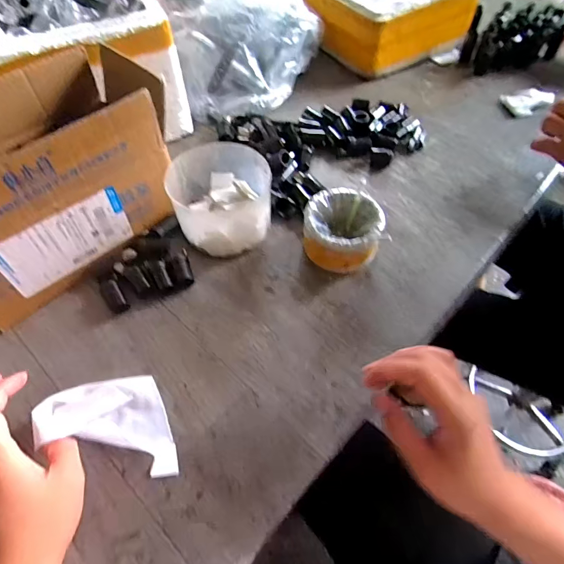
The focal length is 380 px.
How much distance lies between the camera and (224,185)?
0.487m

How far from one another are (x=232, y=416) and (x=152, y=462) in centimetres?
7.6

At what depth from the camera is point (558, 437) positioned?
0.900 metres

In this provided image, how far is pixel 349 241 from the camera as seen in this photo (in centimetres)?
40.4

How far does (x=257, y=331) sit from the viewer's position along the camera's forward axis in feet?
1.299

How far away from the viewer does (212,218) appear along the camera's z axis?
1.420 feet

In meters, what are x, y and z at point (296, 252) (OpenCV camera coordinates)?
(0.018, -0.035, 0.454)

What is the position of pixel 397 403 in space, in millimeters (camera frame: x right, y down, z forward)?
(86, 91, 283)

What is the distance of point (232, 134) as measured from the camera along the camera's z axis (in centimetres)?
56.3

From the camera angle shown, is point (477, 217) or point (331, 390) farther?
point (477, 217)

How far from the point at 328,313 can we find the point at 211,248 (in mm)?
153

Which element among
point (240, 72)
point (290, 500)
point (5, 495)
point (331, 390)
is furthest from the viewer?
point (240, 72)

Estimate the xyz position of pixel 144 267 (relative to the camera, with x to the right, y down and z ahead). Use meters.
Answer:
(-0.153, -0.016, 0.424)

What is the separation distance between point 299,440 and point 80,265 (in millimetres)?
296

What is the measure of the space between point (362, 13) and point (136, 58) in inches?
14.31

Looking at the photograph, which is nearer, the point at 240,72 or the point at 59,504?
the point at 59,504

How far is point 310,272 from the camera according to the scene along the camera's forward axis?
0.438m

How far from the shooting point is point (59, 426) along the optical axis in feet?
1.060

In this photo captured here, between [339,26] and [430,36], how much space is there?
6.26 inches

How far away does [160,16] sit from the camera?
0.457 meters

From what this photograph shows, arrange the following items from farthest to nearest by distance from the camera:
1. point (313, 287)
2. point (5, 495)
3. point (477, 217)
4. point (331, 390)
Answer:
point (477, 217) → point (313, 287) → point (331, 390) → point (5, 495)

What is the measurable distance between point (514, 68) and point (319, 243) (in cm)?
58.0

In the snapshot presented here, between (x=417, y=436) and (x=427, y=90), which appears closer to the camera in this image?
(x=417, y=436)
